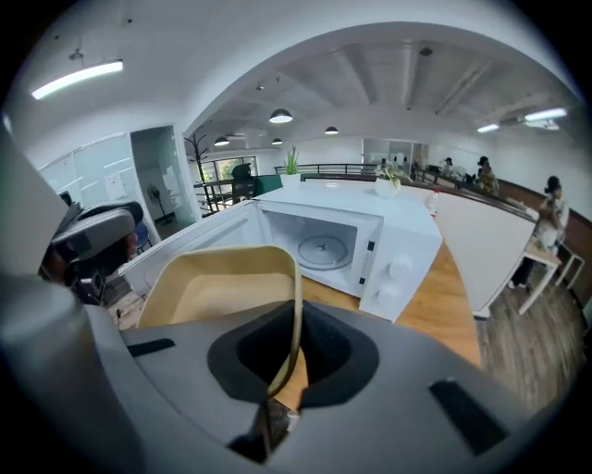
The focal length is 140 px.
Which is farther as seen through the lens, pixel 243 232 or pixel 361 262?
pixel 243 232

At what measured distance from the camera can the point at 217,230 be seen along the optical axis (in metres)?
0.31

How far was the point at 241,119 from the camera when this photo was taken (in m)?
4.25

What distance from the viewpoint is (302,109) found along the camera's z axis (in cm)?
434.9

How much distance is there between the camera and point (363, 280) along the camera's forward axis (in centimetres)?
30.7

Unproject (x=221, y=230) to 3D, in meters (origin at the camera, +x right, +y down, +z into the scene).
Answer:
(-0.191, -0.010, 0.322)

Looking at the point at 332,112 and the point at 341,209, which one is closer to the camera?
the point at 341,209

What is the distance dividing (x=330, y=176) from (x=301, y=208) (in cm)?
79.7

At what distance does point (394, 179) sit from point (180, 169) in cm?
341.5

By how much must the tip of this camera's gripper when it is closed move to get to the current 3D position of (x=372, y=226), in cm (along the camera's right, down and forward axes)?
(14.7, -6.8, 13.8)

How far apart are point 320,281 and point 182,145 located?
3.46 metres

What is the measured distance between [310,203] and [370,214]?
0.13 m

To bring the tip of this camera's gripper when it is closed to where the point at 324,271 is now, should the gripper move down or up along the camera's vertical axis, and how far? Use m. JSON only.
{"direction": "down", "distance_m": 0.061}

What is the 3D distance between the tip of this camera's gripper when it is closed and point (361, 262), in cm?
24.1

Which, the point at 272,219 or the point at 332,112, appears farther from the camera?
the point at 332,112

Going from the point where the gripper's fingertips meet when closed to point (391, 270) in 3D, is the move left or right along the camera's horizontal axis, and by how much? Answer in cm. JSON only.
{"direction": "right", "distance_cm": 18.0}

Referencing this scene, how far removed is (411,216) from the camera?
0.710ft

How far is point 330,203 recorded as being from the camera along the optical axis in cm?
29.4

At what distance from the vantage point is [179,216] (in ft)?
9.80

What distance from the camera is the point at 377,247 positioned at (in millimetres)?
230

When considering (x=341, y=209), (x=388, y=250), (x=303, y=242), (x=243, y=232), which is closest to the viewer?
(x=388, y=250)

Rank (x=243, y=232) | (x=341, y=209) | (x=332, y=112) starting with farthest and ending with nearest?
(x=332, y=112), (x=243, y=232), (x=341, y=209)

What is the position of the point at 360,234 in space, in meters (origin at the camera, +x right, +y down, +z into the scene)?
(0.127, 0.001, 0.270)

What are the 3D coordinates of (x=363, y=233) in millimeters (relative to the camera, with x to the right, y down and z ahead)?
(132, -1, 263)

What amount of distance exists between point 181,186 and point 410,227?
3.62 m

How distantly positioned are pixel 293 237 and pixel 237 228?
266 millimetres

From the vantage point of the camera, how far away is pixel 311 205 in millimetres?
297
